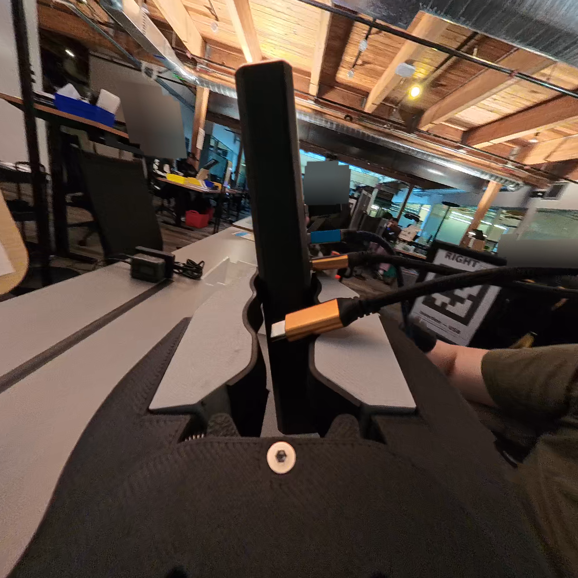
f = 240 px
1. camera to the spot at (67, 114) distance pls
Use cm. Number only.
167.1
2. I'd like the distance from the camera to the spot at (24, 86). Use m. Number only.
1.262
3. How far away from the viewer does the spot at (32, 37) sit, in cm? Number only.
369.6
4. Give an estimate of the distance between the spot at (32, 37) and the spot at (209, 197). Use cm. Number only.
329.0
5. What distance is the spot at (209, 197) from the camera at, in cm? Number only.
478.5
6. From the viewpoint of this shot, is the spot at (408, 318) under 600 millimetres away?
yes
